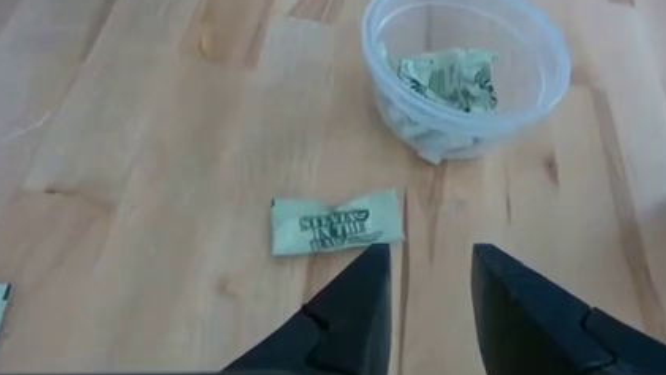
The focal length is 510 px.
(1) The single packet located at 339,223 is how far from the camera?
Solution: Looks like 9.6 inches.
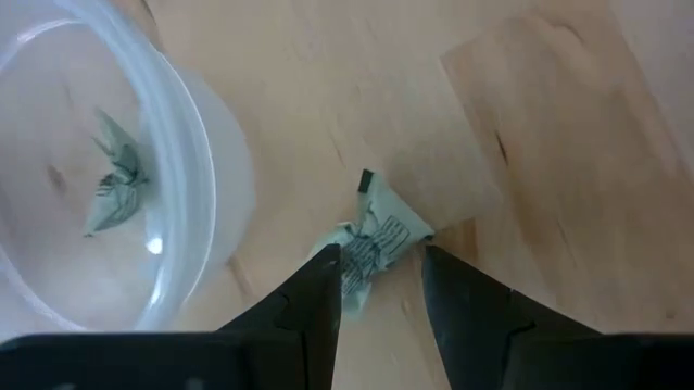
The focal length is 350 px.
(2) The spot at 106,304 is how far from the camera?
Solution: Looks like 6.3 inches.
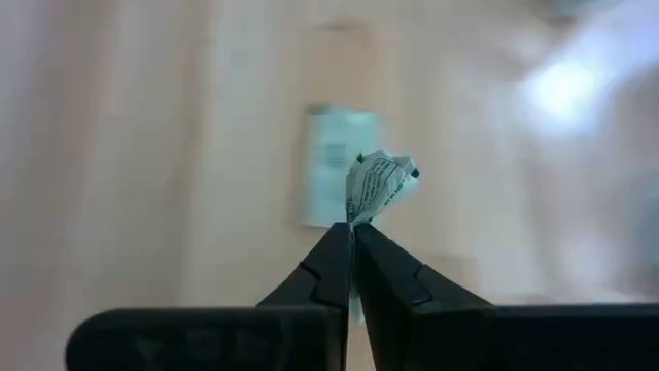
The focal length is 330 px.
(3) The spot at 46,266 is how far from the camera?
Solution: Looks like 4.8 inches.
